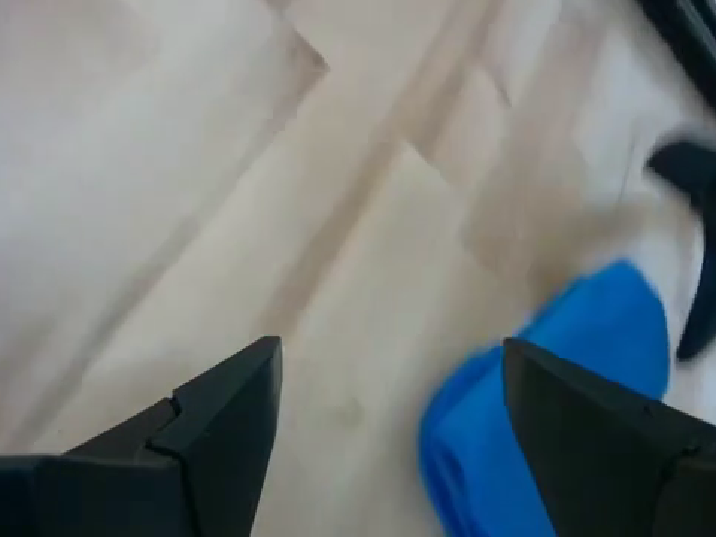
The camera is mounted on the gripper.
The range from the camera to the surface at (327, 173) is 18.1 centimetres.
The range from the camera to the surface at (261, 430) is 8.8 centimetres.
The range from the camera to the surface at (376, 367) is 17.4 centimetres.
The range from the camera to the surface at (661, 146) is 25.2 centimetres.
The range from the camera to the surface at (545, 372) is 8.6 centimetres.
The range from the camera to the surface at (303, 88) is 18.3 centimetres.
